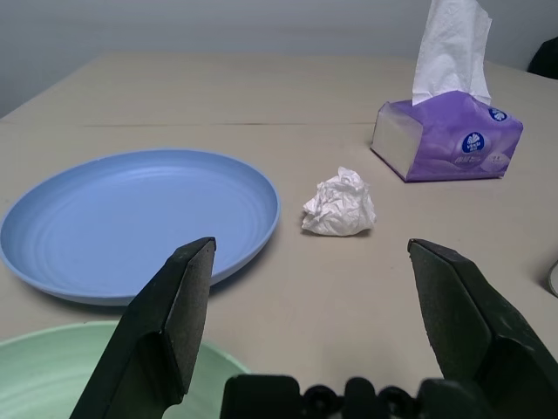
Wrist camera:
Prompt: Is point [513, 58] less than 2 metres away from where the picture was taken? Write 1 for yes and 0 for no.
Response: 1

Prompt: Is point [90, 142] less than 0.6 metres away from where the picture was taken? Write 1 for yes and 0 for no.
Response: 1

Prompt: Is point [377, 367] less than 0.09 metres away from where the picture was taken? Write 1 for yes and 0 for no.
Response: 0

